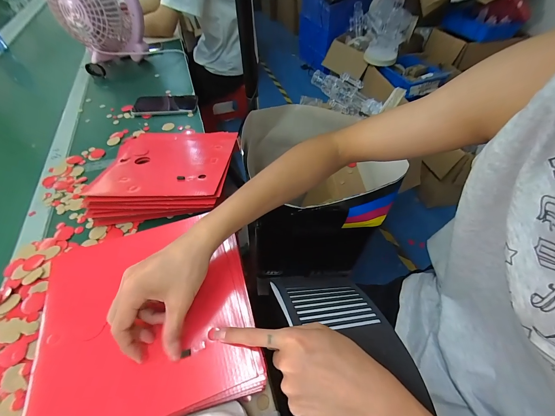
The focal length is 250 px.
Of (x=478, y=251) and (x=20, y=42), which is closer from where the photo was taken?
(x=478, y=251)

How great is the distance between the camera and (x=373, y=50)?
149.5cm

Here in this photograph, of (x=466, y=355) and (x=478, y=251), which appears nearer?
(x=478, y=251)

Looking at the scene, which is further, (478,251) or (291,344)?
(478,251)

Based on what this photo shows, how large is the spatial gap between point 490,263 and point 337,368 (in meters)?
0.206

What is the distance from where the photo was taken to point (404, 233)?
49.49 inches

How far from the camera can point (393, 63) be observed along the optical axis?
1.527 meters

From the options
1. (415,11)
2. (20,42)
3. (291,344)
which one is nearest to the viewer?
(291,344)

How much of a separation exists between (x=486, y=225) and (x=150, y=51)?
1.053 meters

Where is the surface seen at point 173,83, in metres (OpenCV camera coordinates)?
(-0.314, -0.378, 0.752)

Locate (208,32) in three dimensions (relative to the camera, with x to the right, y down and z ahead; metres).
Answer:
(-0.297, -0.755, 1.068)

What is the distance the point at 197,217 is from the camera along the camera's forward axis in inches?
14.54

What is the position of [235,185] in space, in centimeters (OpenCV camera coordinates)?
(-17.4, -9.2, 103.4)

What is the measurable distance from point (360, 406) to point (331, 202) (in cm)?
27.3

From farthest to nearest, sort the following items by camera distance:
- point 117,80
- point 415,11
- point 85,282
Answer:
1. point 415,11
2. point 117,80
3. point 85,282

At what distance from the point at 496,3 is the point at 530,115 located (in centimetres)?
182.4

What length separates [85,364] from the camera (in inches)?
10.43

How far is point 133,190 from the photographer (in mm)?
409

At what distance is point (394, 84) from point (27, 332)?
6.179 feet

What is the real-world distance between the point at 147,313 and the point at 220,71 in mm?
1187

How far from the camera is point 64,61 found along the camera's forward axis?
115.1cm

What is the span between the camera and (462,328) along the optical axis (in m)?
0.331

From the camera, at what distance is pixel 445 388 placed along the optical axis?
0.336 m
